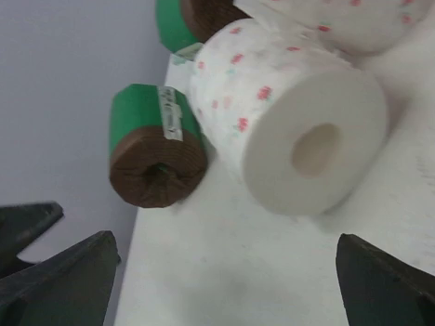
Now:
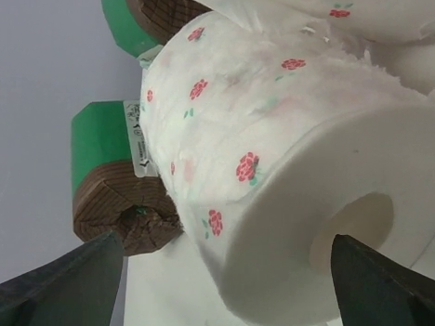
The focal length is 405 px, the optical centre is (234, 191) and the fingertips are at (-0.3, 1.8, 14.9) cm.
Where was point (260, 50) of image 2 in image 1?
[275, 41]
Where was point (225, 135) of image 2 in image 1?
[252, 79]
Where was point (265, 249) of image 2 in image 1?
[268, 142]
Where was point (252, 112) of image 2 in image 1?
[269, 68]
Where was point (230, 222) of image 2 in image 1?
[252, 120]
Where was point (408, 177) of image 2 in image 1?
[350, 117]
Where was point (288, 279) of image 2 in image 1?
[279, 169]
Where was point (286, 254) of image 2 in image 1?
[280, 151]
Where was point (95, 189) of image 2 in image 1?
[133, 144]
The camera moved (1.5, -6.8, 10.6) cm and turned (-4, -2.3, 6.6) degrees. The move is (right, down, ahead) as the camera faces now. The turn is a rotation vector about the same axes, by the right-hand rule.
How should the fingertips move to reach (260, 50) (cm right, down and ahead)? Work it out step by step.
Same point in image 1: (275, 41)
Lens distortion: small
Corrected for the turn = (275, 41) rotated by (4, 2.3, -6.6) degrees = (273, 2)
Parallax in y = 2 - 50 = -48 px
Pixels from centre = 2 - 191 = -189 px
Depth = (focal length * move down - pixels from centre * move ahead) / parallax = (405 * (-6.8) - (-189) * 10.6) / (-48) = (-2754 - (-2003.4)) / (-48) = -750.6 / (-48) = 15.6 cm
Right of the camera = (x - centre x) * depth / focal length = (260 - 234) * 15.6 / 405 = 1.0 cm
Down from the camera = (y - centre y) * depth / focal length = (50 - 191) * 15.6 / 405 = -5.4 cm
From the fingertips = (right, down, depth) - fingertips = (1.0, -5.4, 15.6) - (-0.3, 1.8, 14.9) = (1.3, -7.2, 0.7) cm
Between the fingers? no
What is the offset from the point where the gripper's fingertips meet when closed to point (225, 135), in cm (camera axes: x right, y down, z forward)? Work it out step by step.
Same point in image 1: (252, 79)
Lens distortion: small
Corrected for the turn = (252, 79) rotated by (4, 2.3, -6.6) degrees = (254, 45)
Parallax in y = 45 - 135 = -90 px
Pixels from centre = 45 - 191 = -146 px
Depth = (focal length * move down - pixels from centre * move ahead) / parallax = (405 * (-6.8) - (-146) * 10.6) / (-90) = (-2754 - (-1547.6)) / (-90) = -1206.4 / (-90) = 13.4 cm
Right of the camera = (x - centre x) * depth / focal length = (225 - 234) * 13.4 / 405 = -0.3 cm
Down from the camera = (y - centre y) * depth / focal length = (135 - 191) * 13.4 / 405 = -1.9 cm
From the fingertips = (right, down, depth) - fingertips = (-0.3, -1.9, 13.4) - (-0.3, 1.8, 14.9) = (0.0, -3.7, -1.5) cm
Between the fingers? no
